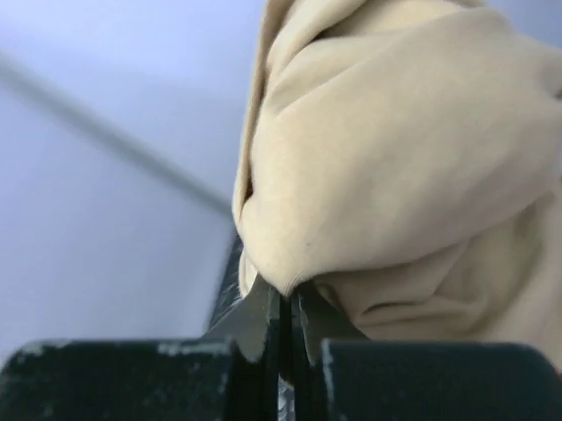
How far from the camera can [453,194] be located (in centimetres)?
11.7

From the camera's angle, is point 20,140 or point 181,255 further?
point 181,255

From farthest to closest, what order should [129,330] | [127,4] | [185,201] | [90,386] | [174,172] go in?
[185,201]
[174,172]
[129,330]
[127,4]
[90,386]

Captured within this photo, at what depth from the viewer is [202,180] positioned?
1.083m

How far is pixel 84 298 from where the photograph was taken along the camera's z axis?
2.950 ft

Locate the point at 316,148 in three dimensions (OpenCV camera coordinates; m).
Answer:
(0.011, -0.018, 0.114)

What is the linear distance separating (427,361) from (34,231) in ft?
3.256

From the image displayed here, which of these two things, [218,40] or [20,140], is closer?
[218,40]

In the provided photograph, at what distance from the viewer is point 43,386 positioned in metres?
0.032

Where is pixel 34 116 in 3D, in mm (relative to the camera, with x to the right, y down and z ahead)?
(-568, -217, 899)

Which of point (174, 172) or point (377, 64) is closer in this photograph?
point (377, 64)

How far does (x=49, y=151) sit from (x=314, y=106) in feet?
3.180

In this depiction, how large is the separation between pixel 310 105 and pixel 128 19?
2.113ft

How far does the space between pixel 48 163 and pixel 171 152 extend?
0.910 feet

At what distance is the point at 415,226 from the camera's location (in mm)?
115

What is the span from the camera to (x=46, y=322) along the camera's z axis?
83.7cm

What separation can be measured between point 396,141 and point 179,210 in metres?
1.069

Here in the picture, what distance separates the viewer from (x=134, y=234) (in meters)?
1.019

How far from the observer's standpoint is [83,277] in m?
0.906

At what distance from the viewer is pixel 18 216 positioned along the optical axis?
83.9 cm

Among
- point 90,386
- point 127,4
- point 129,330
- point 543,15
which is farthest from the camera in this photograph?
point 129,330

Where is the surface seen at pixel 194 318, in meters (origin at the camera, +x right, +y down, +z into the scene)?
(-0.243, 0.303, 1.084)

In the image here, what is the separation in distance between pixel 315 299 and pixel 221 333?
0.098ft
